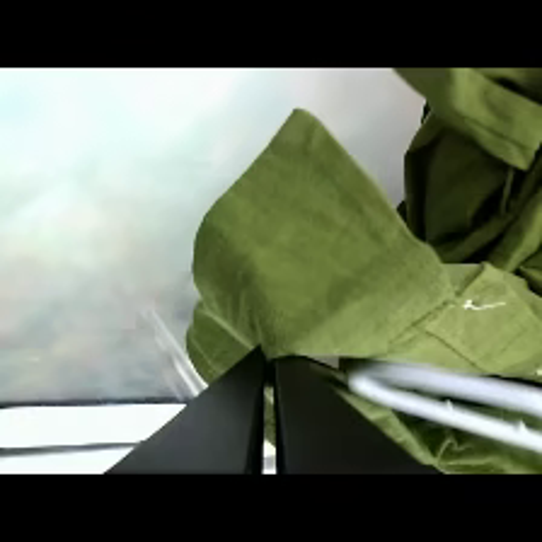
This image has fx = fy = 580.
Operator: Distance of the point at (129, 330) from the lens? Answer in cm.
Robot: 31.6
Operator: distance camera the point at (49, 170)
Answer in cm.
Robot: 27.6
Operator: I'm wondering how far the point at (390, 139) is from the point at (114, 366). Answer in cm.
Robot: 21.0
Operator: Which object, the point at (390, 139) or the point at (76, 110), has more distance to the camera?
Robot: point at (390, 139)
Operator: Give me the range from the camera to the point at (47, 153). Answer in cm.
Robot: 27.3
